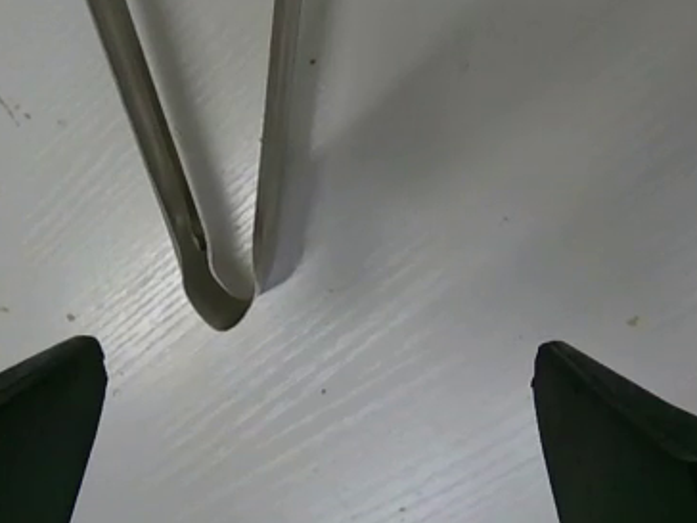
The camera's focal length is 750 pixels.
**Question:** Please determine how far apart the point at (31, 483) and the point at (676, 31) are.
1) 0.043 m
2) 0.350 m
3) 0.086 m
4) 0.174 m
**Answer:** 4

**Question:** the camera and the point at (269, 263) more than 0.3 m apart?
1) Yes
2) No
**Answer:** 2

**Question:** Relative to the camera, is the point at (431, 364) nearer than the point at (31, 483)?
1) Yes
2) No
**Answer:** 2

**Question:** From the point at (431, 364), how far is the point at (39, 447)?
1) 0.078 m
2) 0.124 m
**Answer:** 2

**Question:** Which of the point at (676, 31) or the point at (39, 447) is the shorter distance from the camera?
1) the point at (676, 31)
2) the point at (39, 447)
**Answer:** 2

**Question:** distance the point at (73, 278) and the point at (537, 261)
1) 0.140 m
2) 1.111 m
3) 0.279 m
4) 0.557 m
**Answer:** 1

